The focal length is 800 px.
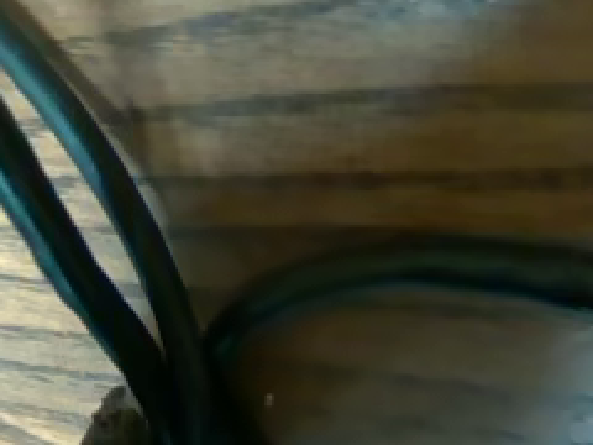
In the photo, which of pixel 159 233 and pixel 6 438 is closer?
pixel 159 233

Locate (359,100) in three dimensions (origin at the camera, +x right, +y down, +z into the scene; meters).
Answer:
(0.005, -0.011, 0.072)

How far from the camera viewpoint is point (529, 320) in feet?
0.258

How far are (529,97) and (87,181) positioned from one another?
0.145 ft

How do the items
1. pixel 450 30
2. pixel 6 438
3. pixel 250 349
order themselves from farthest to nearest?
pixel 6 438 > pixel 250 349 > pixel 450 30

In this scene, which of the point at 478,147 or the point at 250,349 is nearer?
the point at 478,147

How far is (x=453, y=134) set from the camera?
0.071 m

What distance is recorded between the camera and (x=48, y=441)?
113mm

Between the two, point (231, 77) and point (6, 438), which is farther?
point (6, 438)

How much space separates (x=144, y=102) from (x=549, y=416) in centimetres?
5.0

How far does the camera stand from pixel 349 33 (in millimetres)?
70

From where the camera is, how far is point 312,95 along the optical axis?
74 millimetres

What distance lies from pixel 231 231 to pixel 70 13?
1.09 inches

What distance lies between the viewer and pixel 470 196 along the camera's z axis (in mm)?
74

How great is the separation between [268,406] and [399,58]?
0.149 ft

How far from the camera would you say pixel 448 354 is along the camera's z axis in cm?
8.3

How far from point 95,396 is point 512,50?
0.069 m

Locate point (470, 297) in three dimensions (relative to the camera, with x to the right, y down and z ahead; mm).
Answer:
(16, 7, 79)

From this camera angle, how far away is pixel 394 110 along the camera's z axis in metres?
0.072

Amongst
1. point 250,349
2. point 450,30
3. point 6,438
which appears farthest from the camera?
point 6,438

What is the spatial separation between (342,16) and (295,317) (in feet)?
0.110

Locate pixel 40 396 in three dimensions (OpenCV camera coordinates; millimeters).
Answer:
(-35, 24, 109)

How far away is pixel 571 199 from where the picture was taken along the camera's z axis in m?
0.071
